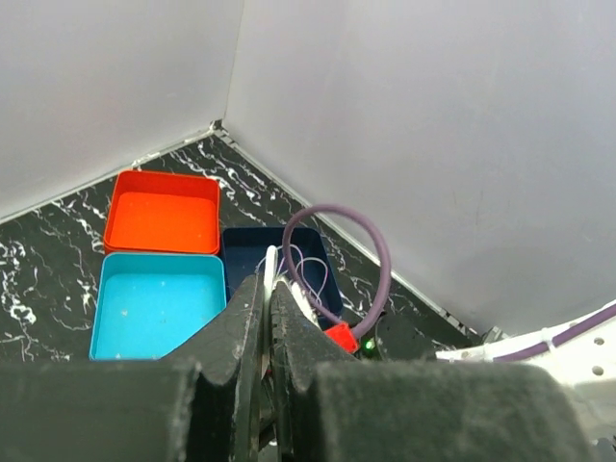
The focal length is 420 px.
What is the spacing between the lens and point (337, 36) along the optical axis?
718 millimetres

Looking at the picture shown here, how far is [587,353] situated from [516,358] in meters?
0.047

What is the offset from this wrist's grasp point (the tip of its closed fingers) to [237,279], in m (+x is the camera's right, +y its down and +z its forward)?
(-0.108, 0.065, 0.564)

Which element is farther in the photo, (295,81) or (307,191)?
(307,191)

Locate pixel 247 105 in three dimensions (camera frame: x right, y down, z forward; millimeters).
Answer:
(-137, -282, 929)

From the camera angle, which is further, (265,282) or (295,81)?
(295,81)

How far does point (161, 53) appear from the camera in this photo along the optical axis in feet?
2.430

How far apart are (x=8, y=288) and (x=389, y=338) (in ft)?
1.904

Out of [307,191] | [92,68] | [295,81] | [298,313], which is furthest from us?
[307,191]

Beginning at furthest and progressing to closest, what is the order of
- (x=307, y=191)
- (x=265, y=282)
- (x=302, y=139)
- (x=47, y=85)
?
(x=307, y=191)
(x=302, y=139)
(x=47, y=85)
(x=265, y=282)

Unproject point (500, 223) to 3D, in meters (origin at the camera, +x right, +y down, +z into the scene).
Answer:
(0.309, -0.011, 0.695)

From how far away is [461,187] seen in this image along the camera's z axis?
0.707 m

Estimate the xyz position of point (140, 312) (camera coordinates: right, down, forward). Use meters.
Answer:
(-0.260, 0.126, 0.622)

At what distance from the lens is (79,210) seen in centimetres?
71.5

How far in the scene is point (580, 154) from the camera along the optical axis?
1.909 ft

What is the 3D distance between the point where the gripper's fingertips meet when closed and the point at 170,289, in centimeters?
56.1

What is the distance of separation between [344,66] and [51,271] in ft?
1.958

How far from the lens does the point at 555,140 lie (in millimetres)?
592

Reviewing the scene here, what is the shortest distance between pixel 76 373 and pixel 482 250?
0.773 metres

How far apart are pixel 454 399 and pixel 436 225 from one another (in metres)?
0.768

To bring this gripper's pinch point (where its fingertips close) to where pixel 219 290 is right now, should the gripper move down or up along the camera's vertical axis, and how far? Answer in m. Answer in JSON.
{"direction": "down", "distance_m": 0.080}

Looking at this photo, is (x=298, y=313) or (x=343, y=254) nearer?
(x=298, y=313)

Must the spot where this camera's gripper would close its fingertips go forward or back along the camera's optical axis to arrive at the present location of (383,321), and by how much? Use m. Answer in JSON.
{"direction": "forward", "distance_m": 0.170}

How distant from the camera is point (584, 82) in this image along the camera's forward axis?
542 millimetres

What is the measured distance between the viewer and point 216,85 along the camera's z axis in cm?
91.0

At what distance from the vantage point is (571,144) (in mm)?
583

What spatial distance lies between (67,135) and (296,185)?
47.1 cm
